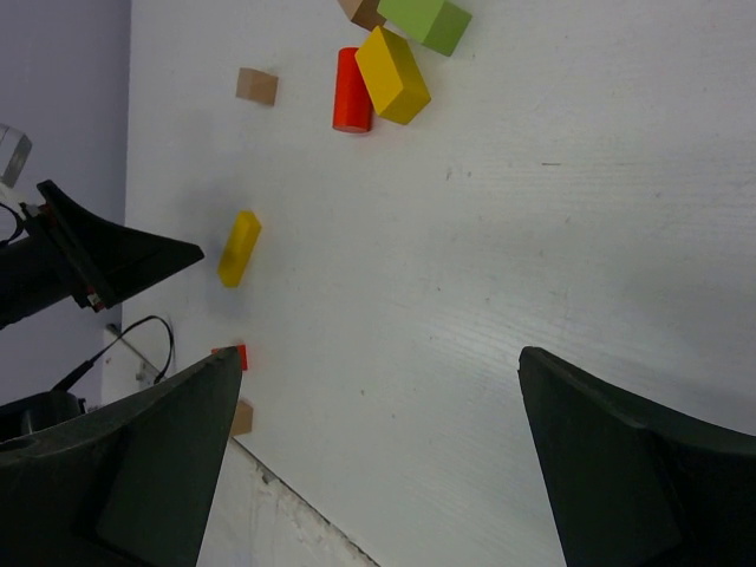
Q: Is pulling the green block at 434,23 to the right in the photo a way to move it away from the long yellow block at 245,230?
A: yes
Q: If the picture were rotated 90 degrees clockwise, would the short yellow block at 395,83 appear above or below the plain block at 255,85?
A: below
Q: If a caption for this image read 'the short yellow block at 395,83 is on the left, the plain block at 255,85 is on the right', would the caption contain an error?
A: yes
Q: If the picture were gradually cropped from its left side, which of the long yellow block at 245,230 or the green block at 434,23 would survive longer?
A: the green block
